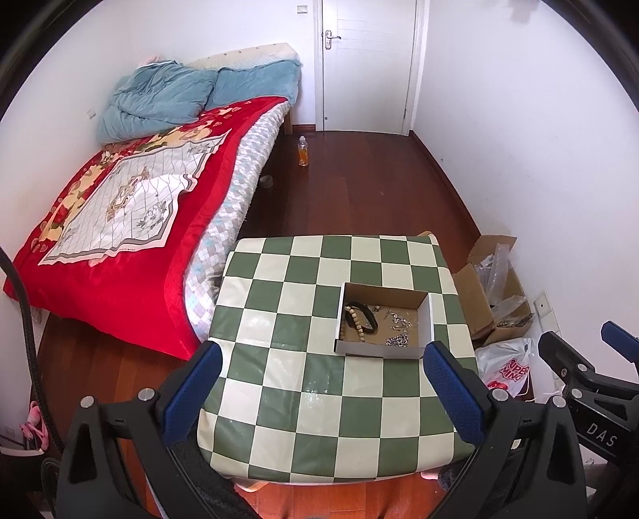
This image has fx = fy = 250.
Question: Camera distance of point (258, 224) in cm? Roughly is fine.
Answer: Somewhere near 135 cm.

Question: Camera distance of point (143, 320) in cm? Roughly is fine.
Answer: Somewhere near 55 cm.

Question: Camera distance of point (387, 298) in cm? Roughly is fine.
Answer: Somewhere near 50 cm.

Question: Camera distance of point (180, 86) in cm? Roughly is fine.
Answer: Somewhere near 123 cm.

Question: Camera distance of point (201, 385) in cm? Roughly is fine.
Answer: Somewhere near 9 cm.

